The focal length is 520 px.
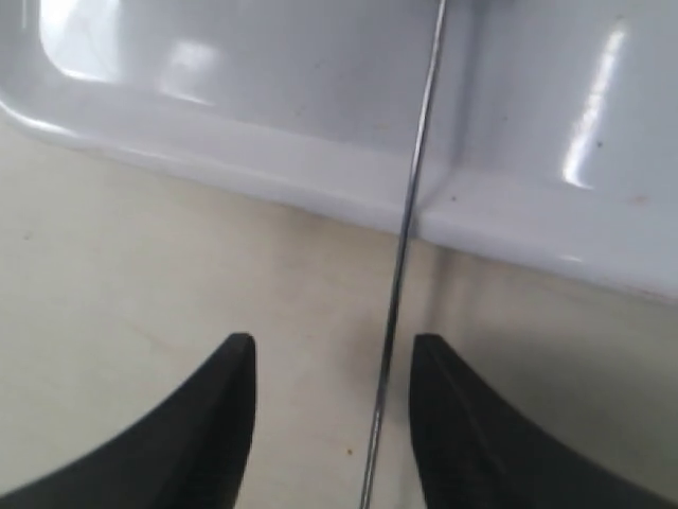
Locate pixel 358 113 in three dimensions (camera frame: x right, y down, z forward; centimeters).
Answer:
(0.5, -3.1, 13.4)

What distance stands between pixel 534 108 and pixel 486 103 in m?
0.011

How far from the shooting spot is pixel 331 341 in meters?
0.149

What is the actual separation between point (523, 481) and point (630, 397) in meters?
0.082

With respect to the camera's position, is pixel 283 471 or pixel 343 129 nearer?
pixel 343 129

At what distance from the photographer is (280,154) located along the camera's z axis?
139mm

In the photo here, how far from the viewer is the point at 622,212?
0.121 m

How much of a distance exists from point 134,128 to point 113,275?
4.7cm

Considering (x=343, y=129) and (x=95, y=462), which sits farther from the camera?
(x=343, y=129)

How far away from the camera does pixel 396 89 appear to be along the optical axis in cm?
13.0

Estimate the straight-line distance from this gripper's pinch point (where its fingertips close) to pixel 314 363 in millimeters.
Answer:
32

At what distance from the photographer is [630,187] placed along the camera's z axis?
120mm

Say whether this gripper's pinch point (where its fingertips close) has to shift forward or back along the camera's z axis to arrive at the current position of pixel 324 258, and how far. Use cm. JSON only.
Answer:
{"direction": "forward", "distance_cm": 2.4}

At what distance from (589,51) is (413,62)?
3.9 centimetres

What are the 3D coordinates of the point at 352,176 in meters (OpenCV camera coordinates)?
(0.004, -0.015, 0.134)

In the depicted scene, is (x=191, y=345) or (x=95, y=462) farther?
(x=191, y=345)

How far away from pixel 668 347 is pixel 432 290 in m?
0.056

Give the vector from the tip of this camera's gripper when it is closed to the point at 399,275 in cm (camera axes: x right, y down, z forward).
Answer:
(1.7, -2.1, 1.9)

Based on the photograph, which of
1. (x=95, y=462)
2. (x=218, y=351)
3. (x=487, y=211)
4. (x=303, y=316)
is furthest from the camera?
(x=303, y=316)

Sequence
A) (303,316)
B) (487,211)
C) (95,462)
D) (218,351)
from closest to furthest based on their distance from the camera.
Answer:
(95,462), (218,351), (487,211), (303,316)

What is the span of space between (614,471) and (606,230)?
0.062m

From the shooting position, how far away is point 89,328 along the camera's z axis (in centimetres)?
17.0

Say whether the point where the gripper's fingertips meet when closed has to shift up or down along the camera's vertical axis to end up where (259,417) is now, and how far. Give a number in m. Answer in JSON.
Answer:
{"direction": "down", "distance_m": 0.024}

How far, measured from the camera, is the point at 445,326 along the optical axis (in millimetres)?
139

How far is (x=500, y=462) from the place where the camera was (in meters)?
0.069

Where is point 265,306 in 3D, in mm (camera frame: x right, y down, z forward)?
(-21, 22, 152)

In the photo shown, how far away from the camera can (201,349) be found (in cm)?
16.0
